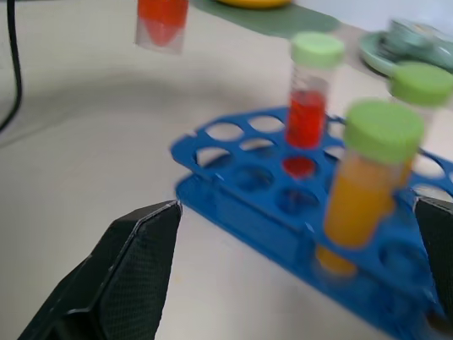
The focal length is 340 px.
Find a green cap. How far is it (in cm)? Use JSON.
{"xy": [384, 129], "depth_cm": 13.5}
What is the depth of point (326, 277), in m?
0.20
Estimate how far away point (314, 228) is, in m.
0.19
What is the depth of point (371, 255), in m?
0.18
